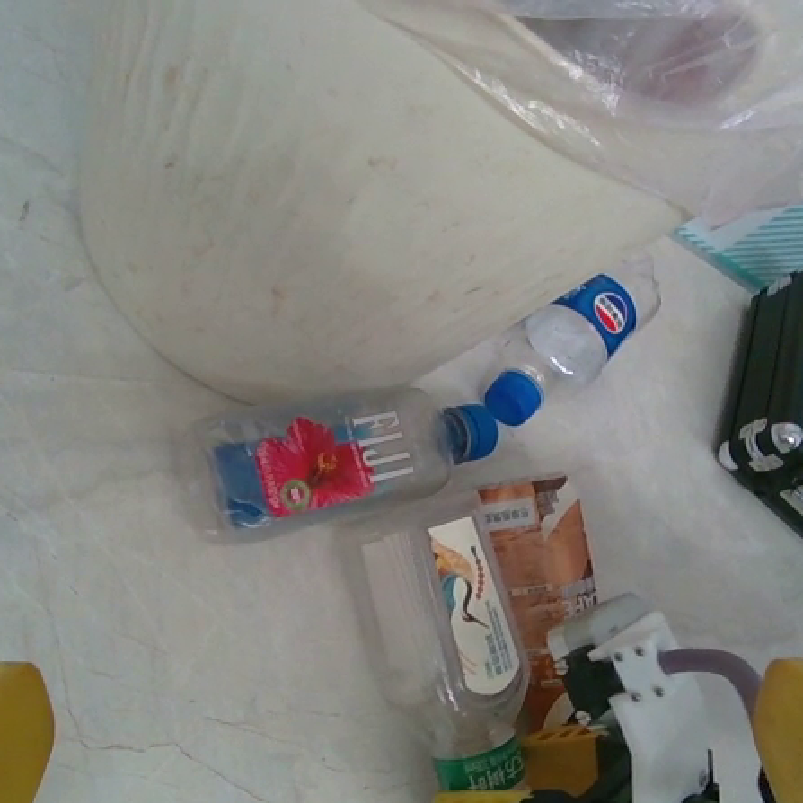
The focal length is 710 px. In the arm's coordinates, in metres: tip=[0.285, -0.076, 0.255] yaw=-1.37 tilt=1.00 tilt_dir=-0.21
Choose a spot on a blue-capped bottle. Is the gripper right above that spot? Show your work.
Blue-capped bottle: pixel (559, 349)
Spot straight below the gripper: (86, 736)
Offset right in the picture ≈ 0.222 m
Offset up in the picture ≈ 0.214 m
Picture right, in the arm's axes = (cos(yaw), sin(yaw)) = (cos(-1.37), sin(-1.37)) = (0.199, -0.980)
Picture up, in the arm's axes = (-sin(yaw), cos(yaw)) = (0.980, 0.199)
Move = offset right · picture right + offset up · picture up = 0.222 · (0.199, -0.980) + 0.214 · (0.980, 0.199) = (0.254, -0.175) m
Target = tip + move = (0.285, -0.076) + (0.254, -0.175) = (0.539, -0.251) m
Length of the move = √(0.254² + (-0.175)²) = 0.308 m
Lined up (within 0.02 m)? 0.308 ≥ 0.02, so no
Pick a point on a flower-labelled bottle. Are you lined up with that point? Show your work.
Flower-labelled bottle: pixel (291, 466)
Spot straight below the gripper: (86, 736)
Offset right in the picture ≈ 0.056 m
Offset up in the picture ≈ 0.105 m
Picture right, in the arm's axes = (cos(yaw), sin(yaw)) = (cos(-1.37), sin(-1.37)) = (0.199, -0.980)
Picture up, in the arm's axes = (-sin(yaw), cos(yaw)) = (0.980, 0.199)
Move = offset right · picture right + offset up · picture up = 0.056 · (0.199, -0.980) + 0.105 · (0.980, 0.199) = (0.114, -0.034) m
Target = tip + move = (0.285, -0.076) + (0.114, -0.034) = (0.399, -0.110) m
Length of the move = √(0.114² + (-0.034)²) = 0.119 m
Lined up (within 0.02 m)? 0.119 ≥ 0.02, so no
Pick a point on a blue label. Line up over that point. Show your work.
Blue label: pixel (599, 300)
Spot straight below the gripper: (86, 736)
Offset right in the picture ≈ 0.247 m
Offset up in the picture ≈ 0.250 m
Picture right, in the arm's axes = (cos(yaw), sin(yaw)) = (cos(-1.37), sin(-1.37)) = (0.199, -0.980)
Picture up, in the arm's axes = (-sin(yaw), cos(yaw)) = (0.980, 0.199)
Move = offset right · picture right + offset up · picture up = 0.247 · (0.199, -0.980) + 0.250 · (0.980, 0.199) = (0.294, -0.192) m
Target = tip + move = (0.285, -0.076) + (0.294, -0.192) = (0.579, -0.268) m
Length of the move = √(0.294² + (-0.192)²) = 0.351 m
Lined up before moving (within 0.02 m)? 0.351 ≥ 0.02, so no
